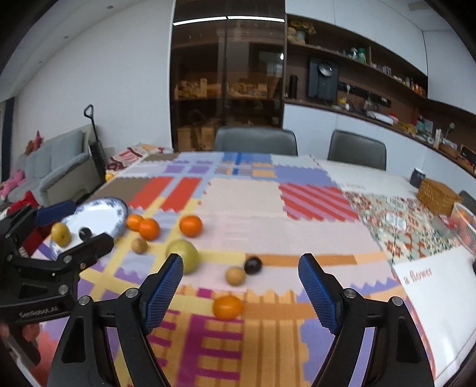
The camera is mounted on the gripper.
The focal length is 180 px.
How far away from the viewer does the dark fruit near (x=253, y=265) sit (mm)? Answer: 238 mm.
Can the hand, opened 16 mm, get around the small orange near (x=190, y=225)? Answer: No.
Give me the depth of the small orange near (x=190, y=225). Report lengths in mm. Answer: 292 mm.
